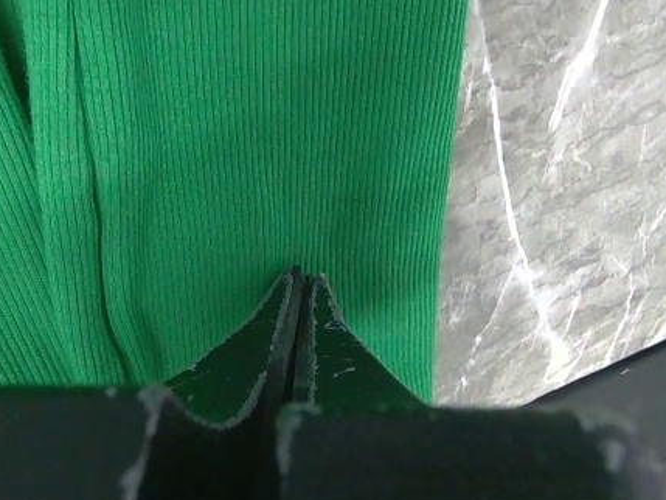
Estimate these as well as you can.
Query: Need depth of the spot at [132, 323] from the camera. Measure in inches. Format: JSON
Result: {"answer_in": 5.6}
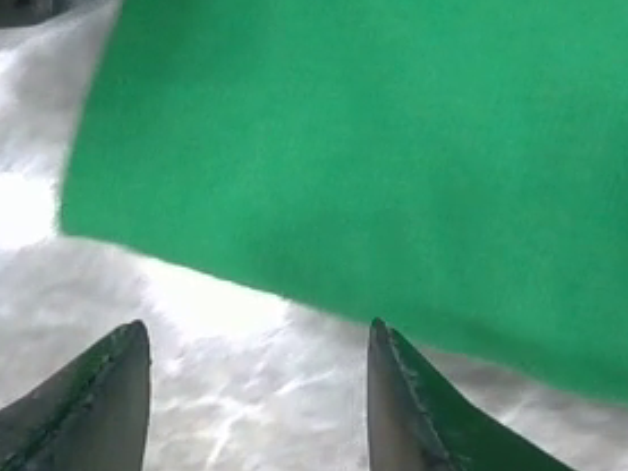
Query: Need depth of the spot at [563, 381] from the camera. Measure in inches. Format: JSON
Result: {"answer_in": 8.0}
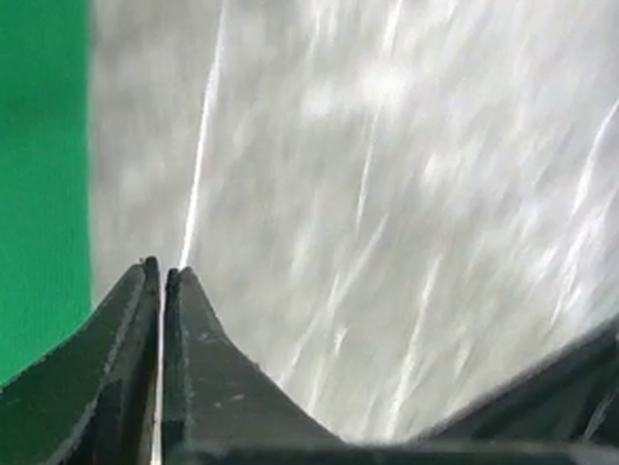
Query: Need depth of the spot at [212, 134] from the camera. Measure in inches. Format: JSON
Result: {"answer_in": 11.0}
